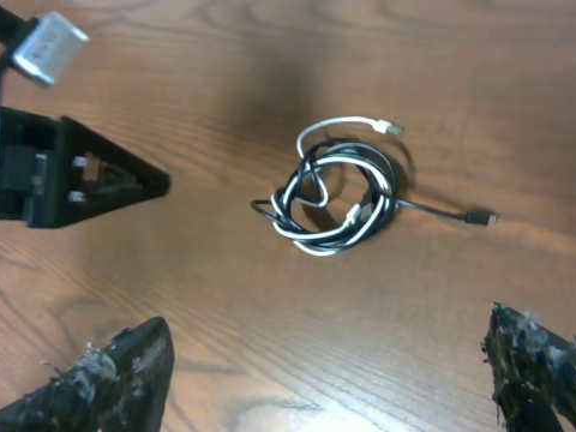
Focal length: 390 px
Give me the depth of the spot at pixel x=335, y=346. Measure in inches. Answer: 13.7
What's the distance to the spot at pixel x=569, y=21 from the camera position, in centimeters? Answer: 33.3
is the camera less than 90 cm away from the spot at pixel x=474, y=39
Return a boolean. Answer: true
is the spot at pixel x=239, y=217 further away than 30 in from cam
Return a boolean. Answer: false
